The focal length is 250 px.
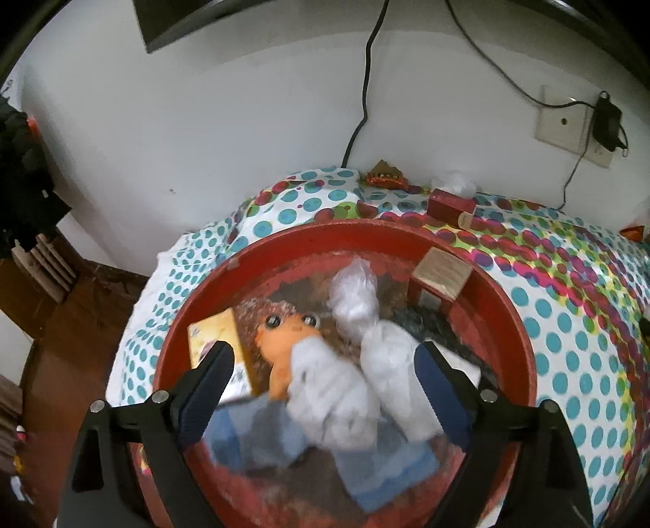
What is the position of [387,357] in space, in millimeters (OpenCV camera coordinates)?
(38, 49, 142)

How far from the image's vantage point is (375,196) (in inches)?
13.49

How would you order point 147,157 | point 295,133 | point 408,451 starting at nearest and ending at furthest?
point 408,451, point 295,133, point 147,157

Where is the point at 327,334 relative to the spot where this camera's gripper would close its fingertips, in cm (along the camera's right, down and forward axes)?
(0.3, 2.0, 9.8)

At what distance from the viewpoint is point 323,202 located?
0.318m

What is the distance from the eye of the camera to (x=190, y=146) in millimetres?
405

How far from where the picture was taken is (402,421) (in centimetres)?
13.3

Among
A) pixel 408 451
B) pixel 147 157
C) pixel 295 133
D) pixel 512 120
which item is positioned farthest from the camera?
pixel 147 157

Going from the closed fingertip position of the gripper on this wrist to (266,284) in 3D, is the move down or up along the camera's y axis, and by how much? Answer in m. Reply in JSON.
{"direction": "up", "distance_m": 0.025}

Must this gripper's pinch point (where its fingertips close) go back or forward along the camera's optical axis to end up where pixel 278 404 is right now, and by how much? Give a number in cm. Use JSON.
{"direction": "forward", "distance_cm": 3.8}

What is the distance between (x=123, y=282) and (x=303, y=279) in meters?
1.572

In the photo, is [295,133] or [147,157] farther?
[147,157]

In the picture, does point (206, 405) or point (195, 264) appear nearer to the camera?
point (206, 405)

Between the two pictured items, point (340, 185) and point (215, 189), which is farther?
point (215, 189)

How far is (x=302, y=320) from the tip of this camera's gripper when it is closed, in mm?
71

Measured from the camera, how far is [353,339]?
0.207 m

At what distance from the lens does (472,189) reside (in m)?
0.300

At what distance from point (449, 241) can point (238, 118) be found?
37.4 centimetres

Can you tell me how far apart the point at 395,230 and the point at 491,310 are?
0.126m

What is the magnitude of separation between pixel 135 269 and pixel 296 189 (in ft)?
4.163

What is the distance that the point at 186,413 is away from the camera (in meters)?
0.061

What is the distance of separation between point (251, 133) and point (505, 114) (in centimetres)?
39.5

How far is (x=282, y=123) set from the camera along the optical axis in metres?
0.337

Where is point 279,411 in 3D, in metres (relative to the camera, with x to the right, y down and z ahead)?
(-0.033, 0.100, 0.165)

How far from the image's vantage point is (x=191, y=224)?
61.6cm

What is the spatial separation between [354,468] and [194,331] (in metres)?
0.182

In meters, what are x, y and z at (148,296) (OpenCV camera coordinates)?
(-0.428, 0.050, 0.503)
